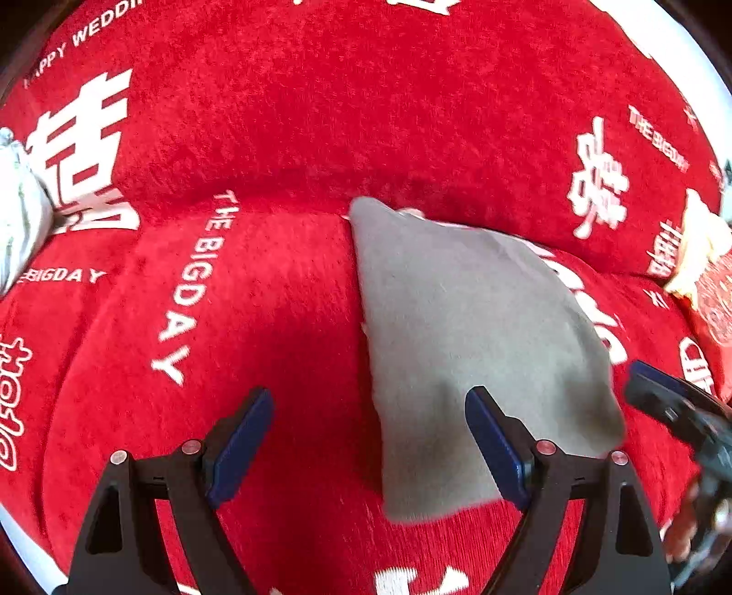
the red sofa cover at pixel x=256, y=137 z-depth: 24.9 cm
the folded grey garment at pixel x=476, y=347 z-depth: 17.6 cm
pixel x=459, y=269 z-depth: 22.6 cm
